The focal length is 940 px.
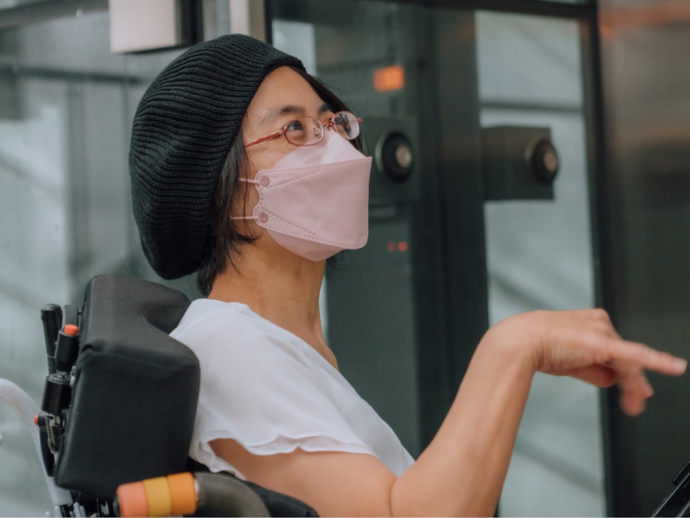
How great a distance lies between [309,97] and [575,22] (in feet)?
7.65

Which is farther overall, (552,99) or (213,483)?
(552,99)

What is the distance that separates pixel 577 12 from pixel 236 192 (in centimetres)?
248

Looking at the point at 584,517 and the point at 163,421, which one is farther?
the point at 584,517

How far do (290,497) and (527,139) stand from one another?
2.56 metres

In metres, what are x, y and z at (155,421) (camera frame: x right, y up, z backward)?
(-0.23, -0.19, -1.12)

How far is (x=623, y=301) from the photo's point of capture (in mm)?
3495

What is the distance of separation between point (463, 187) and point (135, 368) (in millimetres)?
2356

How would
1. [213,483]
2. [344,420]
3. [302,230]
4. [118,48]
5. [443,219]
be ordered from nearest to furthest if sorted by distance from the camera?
1. [213,483]
2. [344,420]
3. [302,230]
4. [118,48]
5. [443,219]

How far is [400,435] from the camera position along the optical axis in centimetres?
315

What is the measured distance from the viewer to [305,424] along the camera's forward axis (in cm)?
114

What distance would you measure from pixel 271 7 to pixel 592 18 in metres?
1.42

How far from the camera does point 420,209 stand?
322cm

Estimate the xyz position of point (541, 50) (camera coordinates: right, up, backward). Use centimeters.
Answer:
(71, 76, -347)

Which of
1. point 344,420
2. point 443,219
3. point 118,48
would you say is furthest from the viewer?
point 443,219

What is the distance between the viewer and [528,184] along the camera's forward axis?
3.45 m

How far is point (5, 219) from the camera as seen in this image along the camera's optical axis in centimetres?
321

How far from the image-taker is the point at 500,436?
1098 millimetres

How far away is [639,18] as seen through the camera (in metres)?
3.43

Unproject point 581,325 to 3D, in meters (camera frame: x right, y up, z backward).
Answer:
(0.27, -0.08, -1.10)

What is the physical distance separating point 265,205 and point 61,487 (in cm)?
53

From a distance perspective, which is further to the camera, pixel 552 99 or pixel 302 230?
pixel 552 99

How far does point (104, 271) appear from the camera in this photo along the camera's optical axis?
295cm
